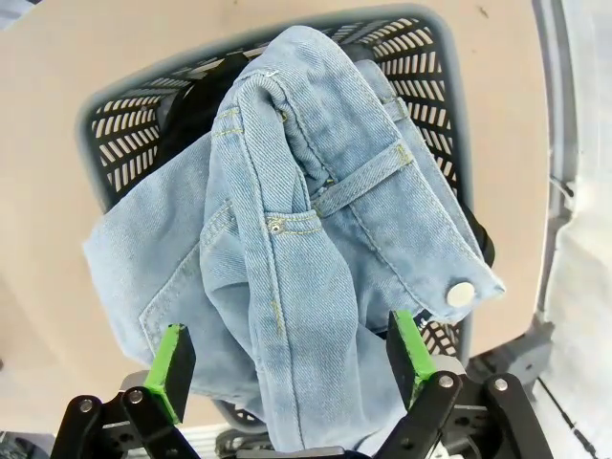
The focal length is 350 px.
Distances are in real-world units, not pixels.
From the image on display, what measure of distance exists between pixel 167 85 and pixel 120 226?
0.356 ft

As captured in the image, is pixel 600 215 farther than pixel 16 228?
Yes

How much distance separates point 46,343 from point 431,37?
22.02 inches

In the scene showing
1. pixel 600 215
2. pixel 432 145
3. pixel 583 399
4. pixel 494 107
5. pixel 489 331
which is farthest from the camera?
pixel 583 399

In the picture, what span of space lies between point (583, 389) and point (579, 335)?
0.314 metres

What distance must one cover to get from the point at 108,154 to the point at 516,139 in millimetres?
384

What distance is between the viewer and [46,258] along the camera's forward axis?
326 mm

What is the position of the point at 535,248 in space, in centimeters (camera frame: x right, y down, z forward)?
(30.6, 1.3, 39.0)

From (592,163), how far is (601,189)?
0.402 feet

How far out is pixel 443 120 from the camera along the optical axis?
0.201 meters

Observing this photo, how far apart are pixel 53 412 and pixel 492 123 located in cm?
79.9

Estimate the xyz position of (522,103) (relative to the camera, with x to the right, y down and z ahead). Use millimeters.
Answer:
(235, -145, 304)

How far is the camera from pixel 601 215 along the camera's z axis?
1.117 meters

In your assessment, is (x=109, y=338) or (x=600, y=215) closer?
(x=109, y=338)

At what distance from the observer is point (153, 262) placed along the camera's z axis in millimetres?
170

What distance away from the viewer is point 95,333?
1.239 ft

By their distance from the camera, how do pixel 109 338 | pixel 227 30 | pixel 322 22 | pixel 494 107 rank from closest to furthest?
pixel 322 22 < pixel 227 30 < pixel 494 107 < pixel 109 338

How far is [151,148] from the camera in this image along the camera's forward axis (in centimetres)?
25.4

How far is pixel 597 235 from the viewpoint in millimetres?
1156

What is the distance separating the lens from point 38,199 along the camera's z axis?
0.295 meters

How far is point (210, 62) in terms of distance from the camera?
18.1 centimetres

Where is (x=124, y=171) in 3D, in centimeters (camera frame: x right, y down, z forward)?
(-12.0, -4.4, 20.7)
